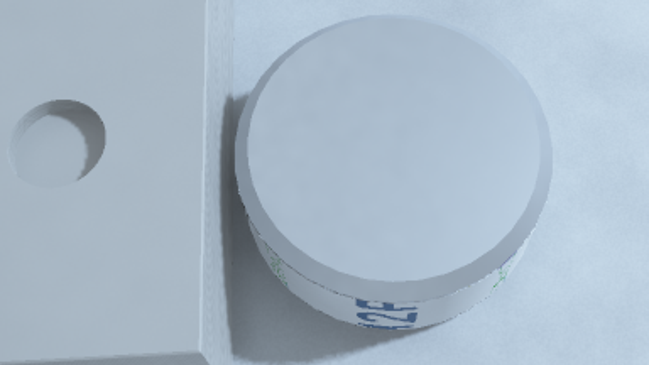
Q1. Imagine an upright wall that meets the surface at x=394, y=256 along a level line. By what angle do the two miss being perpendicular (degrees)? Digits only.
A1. 0

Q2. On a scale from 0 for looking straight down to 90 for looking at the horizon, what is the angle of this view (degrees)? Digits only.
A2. 24

